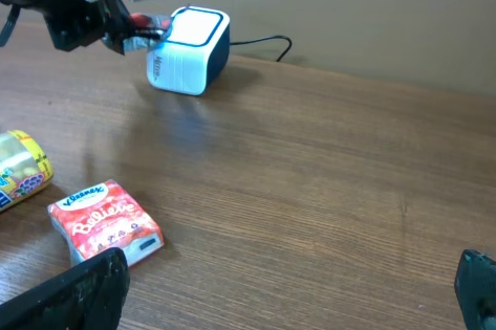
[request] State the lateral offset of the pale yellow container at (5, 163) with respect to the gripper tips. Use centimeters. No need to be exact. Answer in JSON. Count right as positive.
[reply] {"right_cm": -23}
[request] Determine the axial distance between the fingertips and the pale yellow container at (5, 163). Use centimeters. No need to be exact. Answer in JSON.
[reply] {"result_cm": 16}
